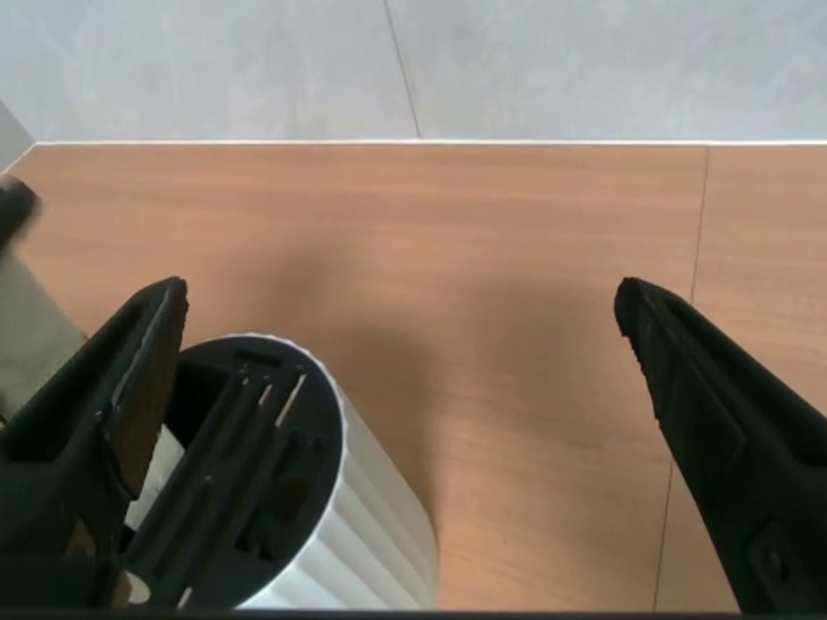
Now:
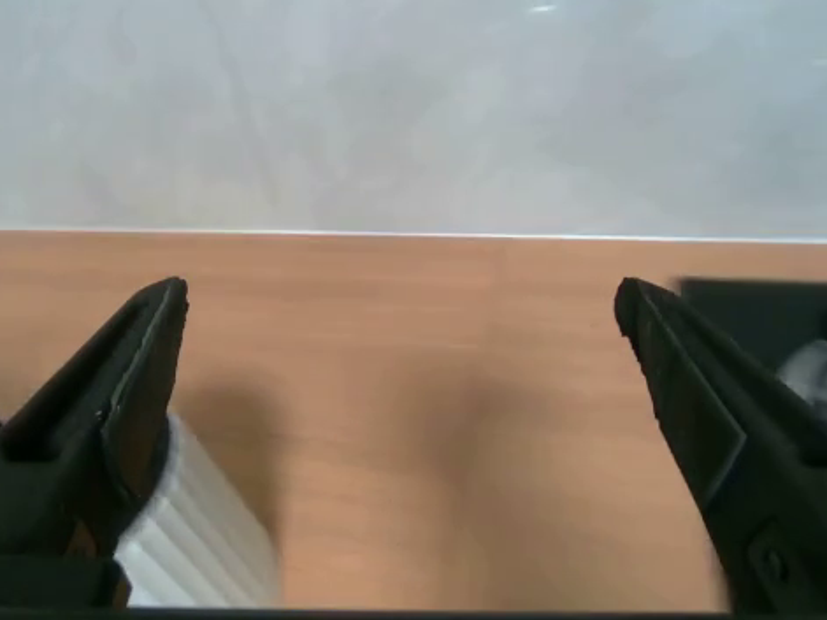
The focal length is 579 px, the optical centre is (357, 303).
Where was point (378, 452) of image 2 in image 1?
[554, 419]
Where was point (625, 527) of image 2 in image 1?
out of view
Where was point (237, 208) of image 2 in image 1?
[368, 114]
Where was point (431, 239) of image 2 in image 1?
[607, 149]
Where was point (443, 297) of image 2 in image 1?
[629, 224]
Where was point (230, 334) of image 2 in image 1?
[366, 264]
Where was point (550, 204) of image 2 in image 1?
[785, 100]
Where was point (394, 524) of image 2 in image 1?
[580, 513]
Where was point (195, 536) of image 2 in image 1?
[362, 546]
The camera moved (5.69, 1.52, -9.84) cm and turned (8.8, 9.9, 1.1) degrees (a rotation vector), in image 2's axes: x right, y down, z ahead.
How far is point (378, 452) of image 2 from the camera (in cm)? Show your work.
Match in image 1: (554, 419)
Lens distortion: small
With the camera's turn undone = (554, 419) rotated by (-8.8, -9.9, -1.1) degrees = (456, 505)
Shift in x = 456 - 378 = 78 px
Pixels from centre = 456 - 357 = 99 px
Depth = (focal length · move right - pixels from centre · move ahead) / shift = (579 · 5.69 - 99 · (-9.84)) / 78 = (3294.51 - (-974.16)) / 78 = 4268.67 / 78 = 54.7 cm
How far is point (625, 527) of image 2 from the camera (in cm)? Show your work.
Match in image 1: out of view, so can't triangulate
Depth ≈ 44.6 cm
